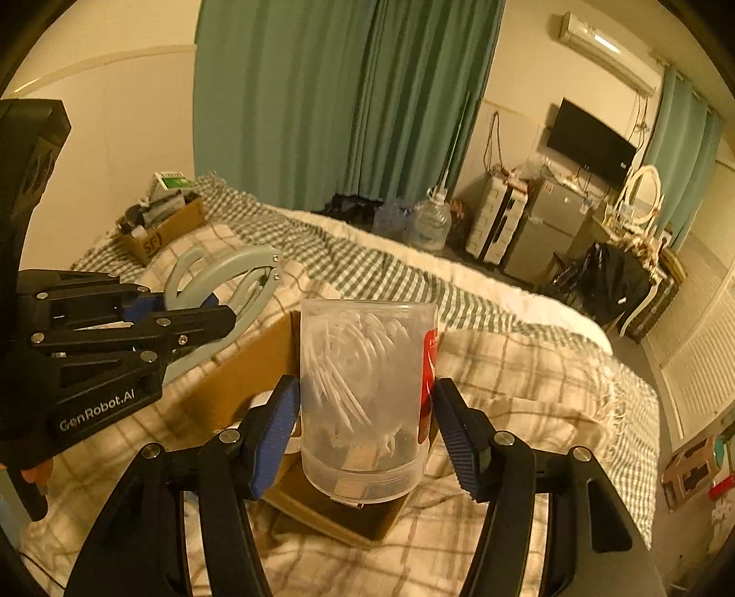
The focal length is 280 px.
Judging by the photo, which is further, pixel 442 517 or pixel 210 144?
pixel 210 144

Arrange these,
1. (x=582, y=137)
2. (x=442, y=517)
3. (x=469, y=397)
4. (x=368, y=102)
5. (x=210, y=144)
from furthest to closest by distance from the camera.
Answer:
(x=368, y=102), (x=582, y=137), (x=210, y=144), (x=469, y=397), (x=442, y=517)

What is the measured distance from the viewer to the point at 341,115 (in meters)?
1.695

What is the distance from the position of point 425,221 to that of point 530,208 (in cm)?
74.4

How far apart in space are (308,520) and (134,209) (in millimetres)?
681

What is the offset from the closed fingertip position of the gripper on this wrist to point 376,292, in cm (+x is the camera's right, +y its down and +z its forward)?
(1.6, -6.5, 37.8)

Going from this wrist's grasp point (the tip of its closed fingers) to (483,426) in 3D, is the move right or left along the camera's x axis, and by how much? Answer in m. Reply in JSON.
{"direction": "right", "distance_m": 0.036}

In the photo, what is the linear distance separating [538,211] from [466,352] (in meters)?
1.650

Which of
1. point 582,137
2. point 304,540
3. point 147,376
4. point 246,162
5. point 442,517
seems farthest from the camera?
point 582,137

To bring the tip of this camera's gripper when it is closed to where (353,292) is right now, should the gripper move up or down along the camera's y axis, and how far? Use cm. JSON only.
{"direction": "up", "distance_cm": 6.3}

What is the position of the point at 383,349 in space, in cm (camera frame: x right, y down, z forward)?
(0.6, 1.5, 10.3)

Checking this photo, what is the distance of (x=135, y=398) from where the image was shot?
0.242 feet

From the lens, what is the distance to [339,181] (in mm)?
2173

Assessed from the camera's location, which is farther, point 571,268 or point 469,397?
point 571,268

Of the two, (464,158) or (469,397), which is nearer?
(469,397)

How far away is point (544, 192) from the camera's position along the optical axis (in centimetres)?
144.9

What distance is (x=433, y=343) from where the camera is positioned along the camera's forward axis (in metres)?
0.105

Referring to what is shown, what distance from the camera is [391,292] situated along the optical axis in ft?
1.697

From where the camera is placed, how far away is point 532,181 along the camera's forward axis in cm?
156.7

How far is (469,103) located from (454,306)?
195.6 centimetres

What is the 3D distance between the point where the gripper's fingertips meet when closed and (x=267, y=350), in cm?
22.4

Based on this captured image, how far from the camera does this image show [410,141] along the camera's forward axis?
1.938m

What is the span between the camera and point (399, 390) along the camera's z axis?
0.333 ft

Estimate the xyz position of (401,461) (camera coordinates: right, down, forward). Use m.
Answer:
(0.014, 0.061, 0.101)

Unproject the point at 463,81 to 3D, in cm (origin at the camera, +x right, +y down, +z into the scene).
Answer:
(70.4, -166.8, 149.6)

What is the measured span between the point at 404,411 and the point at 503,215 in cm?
185.3

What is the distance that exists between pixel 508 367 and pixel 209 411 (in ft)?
1.275
